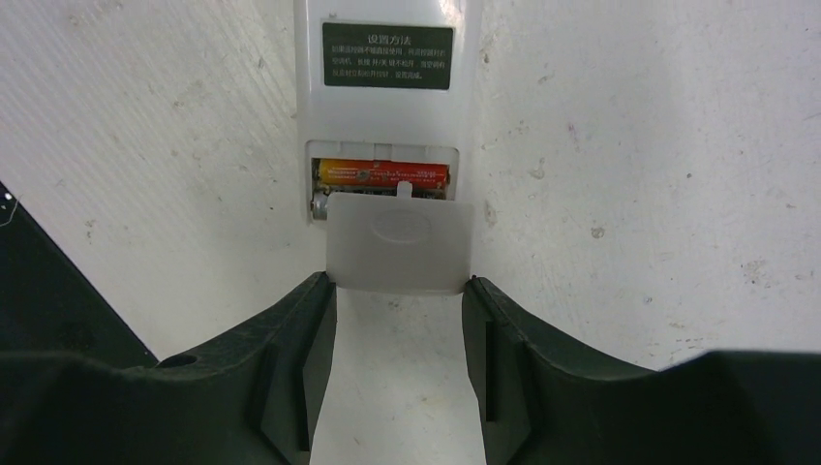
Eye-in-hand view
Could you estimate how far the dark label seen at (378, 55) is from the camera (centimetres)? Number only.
12.1
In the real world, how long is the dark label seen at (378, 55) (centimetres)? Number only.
3.7
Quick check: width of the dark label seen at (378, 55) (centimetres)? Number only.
1.6
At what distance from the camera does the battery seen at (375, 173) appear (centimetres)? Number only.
13.8
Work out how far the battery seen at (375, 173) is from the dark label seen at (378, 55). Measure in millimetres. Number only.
36
